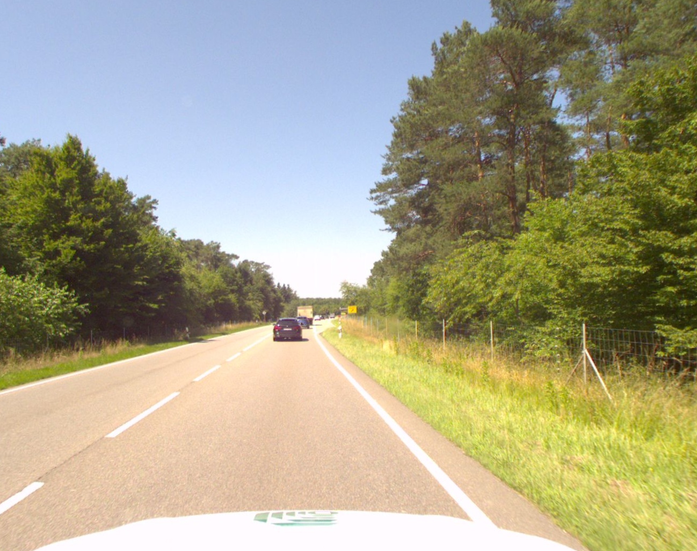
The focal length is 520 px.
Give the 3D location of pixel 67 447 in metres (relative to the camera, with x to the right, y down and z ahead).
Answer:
(-3.38, 2.04, 5.78)

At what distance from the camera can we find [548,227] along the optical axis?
21814 mm

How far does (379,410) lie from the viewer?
835cm

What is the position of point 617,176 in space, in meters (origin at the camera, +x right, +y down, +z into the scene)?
(7.68, -2.76, 16.42)

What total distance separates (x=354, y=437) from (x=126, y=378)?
8.46m

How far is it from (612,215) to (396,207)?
900 inches

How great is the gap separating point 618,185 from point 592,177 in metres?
1.05

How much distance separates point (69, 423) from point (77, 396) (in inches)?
118

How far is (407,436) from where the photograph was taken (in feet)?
21.3

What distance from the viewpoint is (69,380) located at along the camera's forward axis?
40.6 ft

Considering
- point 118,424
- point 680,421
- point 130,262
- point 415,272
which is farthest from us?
point 415,272

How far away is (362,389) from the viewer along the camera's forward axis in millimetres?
10886

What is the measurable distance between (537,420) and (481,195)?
76.0ft

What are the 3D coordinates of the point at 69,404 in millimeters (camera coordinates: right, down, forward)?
(-5092, 2307, 8781)

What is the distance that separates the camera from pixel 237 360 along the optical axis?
1841cm

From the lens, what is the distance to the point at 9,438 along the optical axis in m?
6.15

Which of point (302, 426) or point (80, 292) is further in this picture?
point (80, 292)

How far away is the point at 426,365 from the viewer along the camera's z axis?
15329 millimetres

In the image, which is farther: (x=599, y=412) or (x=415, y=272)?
(x=415, y=272)

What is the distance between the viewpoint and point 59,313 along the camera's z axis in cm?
2140

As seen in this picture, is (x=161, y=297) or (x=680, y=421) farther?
(x=161, y=297)

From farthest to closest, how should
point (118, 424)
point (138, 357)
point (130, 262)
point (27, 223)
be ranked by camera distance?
point (130, 262) > point (27, 223) > point (138, 357) > point (118, 424)

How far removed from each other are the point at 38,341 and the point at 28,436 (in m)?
17.8
